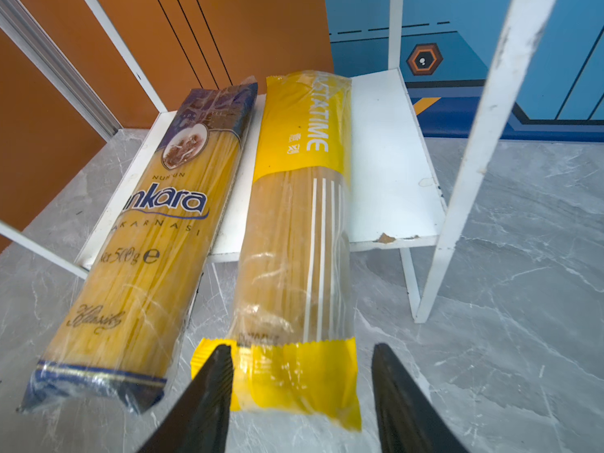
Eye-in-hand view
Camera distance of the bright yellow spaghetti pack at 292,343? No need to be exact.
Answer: The distance between the camera and the bright yellow spaghetti pack at 292,343 comes out to 114 millimeters.
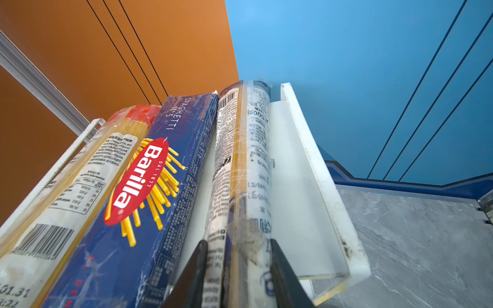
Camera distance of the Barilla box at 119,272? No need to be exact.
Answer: The distance between the camera and the Barilla box at 119,272 comes out to 98 millimeters.
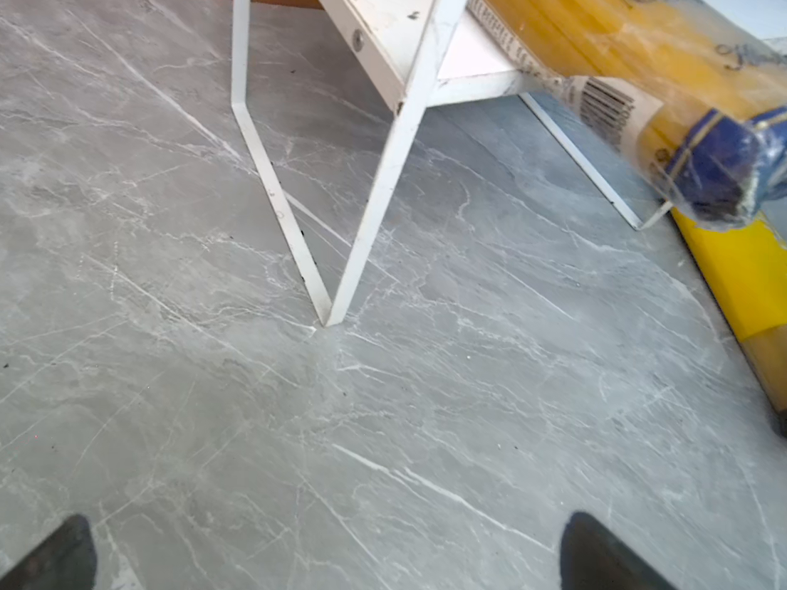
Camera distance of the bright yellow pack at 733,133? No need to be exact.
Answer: The distance between the camera and the bright yellow pack at 733,133 comes out to 131 millimeters.
